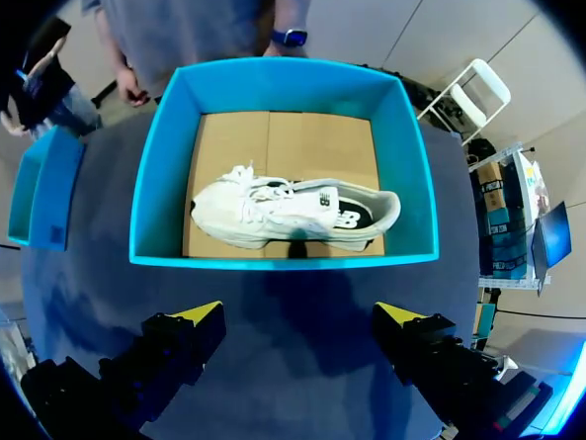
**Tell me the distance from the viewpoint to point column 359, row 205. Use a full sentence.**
Point column 359, row 205 is at a depth of 0.309 m.

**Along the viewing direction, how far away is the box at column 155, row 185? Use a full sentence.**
The photo places the box at column 155, row 185 at a depth of 0.233 m.

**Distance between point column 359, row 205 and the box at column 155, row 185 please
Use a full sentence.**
Point column 359, row 205 and the box at column 155, row 185 sit about 0.296 m from each other.

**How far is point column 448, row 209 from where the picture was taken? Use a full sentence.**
Judging by eye, point column 448, row 209 is 0.382 m from the camera.

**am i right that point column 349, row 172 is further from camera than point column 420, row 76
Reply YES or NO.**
NO

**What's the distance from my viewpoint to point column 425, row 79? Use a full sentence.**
The photo places point column 425, row 79 at a depth of 1.333 m.

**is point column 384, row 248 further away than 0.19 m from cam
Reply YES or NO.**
YES

